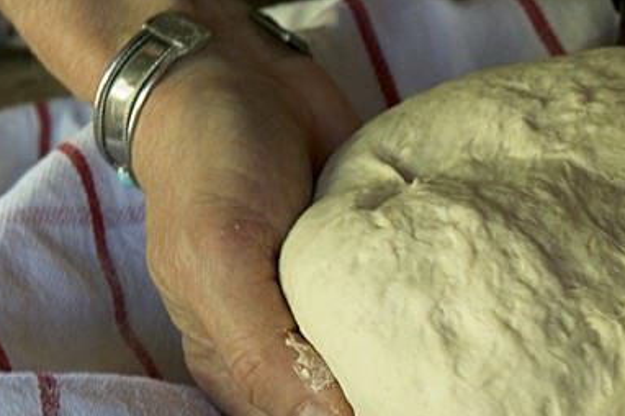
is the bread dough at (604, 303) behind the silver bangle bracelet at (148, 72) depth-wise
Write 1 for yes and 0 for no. 0
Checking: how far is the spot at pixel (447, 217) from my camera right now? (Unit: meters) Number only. 0.683
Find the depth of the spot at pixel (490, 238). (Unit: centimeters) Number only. 67.5
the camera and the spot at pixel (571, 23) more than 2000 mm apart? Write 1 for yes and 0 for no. 0
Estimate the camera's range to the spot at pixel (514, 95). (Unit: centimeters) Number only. 74.0
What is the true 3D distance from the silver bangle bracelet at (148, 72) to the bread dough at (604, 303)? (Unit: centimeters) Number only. 21.4
